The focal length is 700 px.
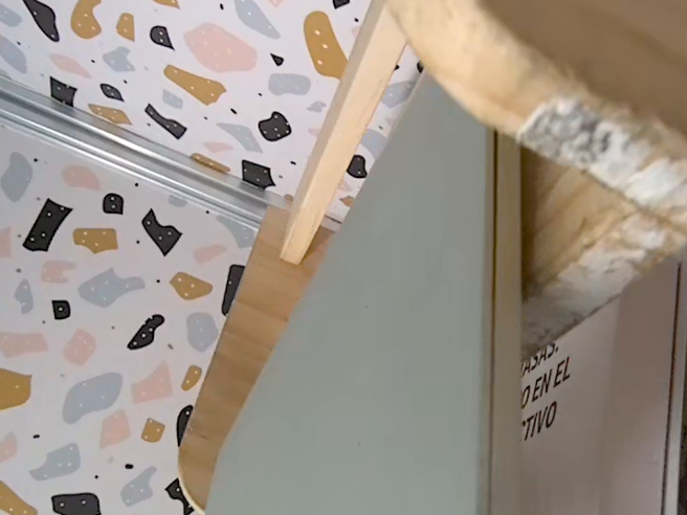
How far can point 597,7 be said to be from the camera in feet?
0.307

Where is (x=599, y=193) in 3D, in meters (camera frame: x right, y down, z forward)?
(0.041, -0.010, 0.109)

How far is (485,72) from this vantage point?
92 millimetres

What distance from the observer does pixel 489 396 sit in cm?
10.2

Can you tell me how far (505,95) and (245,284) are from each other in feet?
1.328

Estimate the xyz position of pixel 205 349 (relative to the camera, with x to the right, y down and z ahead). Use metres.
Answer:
(-0.139, 0.094, 0.781)

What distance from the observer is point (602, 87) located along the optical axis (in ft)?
0.289

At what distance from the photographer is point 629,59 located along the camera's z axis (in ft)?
0.301

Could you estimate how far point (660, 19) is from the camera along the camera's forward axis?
0.317 ft

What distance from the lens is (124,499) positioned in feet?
2.384

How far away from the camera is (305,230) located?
0.465 meters

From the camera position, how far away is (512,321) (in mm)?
110

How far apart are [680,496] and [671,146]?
0.326 m

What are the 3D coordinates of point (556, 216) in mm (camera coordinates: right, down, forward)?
(38, -7, 121)
